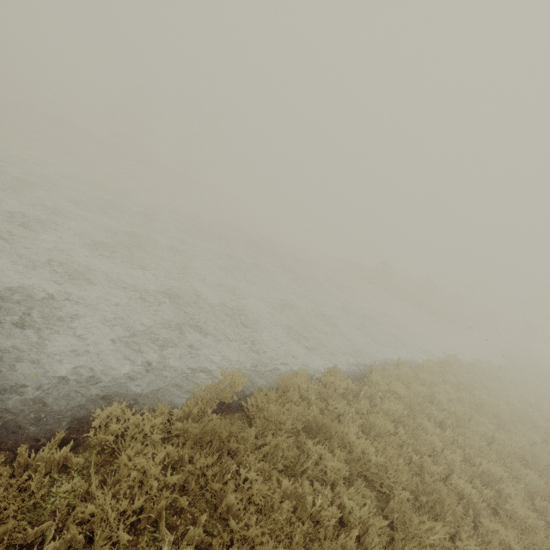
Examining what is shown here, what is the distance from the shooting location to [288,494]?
3.85 m

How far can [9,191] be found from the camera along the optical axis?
1030 cm

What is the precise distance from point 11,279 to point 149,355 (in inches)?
136

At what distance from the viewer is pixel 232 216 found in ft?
114

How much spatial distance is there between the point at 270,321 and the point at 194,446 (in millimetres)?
5887

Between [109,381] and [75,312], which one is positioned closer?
[109,381]

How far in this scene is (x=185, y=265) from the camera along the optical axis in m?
11.3

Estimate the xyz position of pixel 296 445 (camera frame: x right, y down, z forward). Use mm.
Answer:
(391, 3046, 4910)

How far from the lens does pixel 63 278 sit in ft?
22.1

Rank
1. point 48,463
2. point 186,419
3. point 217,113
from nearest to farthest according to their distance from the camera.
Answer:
point 48,463, point 186,419, point 217,113

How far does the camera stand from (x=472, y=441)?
7176 millimetres

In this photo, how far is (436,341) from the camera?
1897 centimetres

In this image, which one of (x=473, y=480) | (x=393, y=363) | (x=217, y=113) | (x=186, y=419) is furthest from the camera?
(x=217, y=113)

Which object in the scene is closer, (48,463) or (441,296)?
(48,463)

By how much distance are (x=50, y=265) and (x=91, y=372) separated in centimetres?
406

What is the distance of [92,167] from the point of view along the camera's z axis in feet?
78.3

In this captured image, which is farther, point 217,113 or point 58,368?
point 217,113

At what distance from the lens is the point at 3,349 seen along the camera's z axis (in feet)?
14.2

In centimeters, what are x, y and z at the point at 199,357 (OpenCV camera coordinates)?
(-171, 187, 626)

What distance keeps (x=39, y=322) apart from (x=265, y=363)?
190 inches

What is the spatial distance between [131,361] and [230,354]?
91.5 inches
